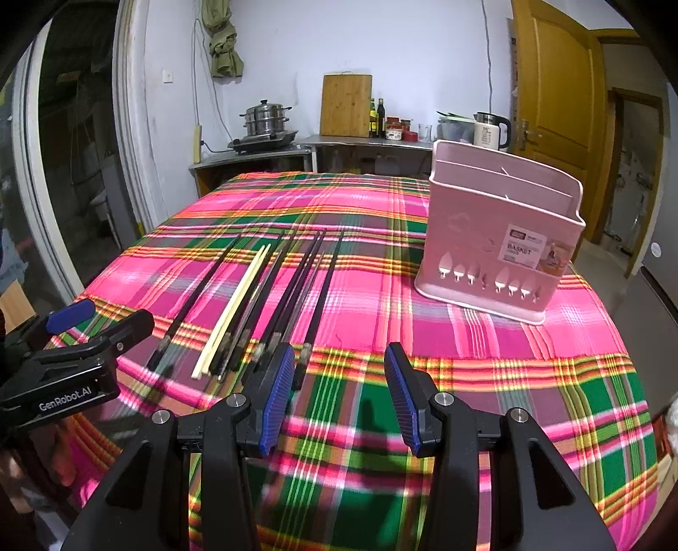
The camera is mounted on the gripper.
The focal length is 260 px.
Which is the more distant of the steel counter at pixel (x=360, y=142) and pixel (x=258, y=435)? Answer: The steel counter at pixel (x=360, y=142)
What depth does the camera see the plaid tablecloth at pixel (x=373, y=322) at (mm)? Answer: Approximately 213 mm
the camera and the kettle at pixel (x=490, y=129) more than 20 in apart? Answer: Yes
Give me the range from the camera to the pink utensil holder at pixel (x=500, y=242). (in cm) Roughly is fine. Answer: Approximately 18 cm
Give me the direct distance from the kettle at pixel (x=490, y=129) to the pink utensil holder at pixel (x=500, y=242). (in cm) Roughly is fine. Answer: Approximately 124 cm
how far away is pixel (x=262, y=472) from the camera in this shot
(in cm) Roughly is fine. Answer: Approximately 12 cm
